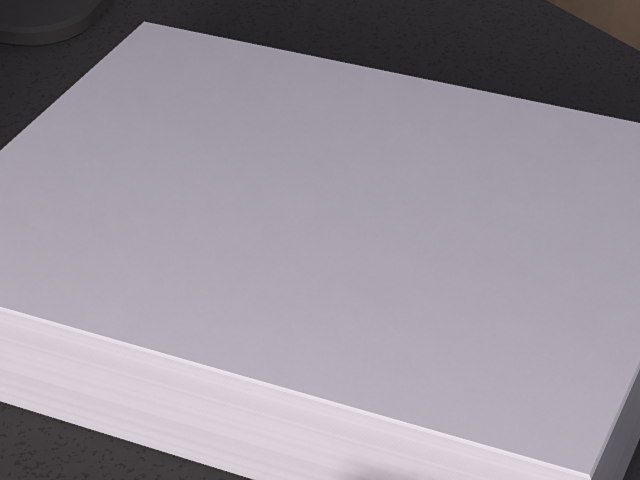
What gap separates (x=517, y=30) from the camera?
2.348 ft

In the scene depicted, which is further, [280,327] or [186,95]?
[186,95]

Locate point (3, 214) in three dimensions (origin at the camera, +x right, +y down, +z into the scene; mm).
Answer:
(-106, -9, 535)

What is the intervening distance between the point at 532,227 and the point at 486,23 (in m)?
0.22

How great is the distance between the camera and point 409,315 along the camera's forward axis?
48.7 centimetres

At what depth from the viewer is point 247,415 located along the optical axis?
1.551ft

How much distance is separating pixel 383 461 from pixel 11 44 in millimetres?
333

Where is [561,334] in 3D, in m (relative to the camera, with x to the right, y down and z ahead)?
(0.072, 0.028, 0.478)

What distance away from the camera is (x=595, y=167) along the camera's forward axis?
1.806ft

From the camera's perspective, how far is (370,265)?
0.51 m

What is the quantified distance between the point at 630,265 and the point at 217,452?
14.2 centimetres

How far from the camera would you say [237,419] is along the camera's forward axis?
476 mm

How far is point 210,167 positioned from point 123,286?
0.07 metres

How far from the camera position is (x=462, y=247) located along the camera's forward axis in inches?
20.25

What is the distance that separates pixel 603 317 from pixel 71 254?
0.17 meters

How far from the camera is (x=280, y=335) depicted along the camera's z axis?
18.90 inches

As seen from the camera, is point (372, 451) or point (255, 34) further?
point (255, 34)

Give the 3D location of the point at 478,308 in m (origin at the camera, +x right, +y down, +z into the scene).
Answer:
(0.048, 0.021, 0.489)

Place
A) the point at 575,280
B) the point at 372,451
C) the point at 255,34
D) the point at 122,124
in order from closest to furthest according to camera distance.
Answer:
the point at 372,451
the point at 575,280
the point at 122,124
the point at 255,34

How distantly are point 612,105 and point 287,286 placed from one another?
220 millimetres

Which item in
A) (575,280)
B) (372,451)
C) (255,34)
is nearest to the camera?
(372,451)

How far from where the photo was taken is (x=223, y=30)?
0.72 metres
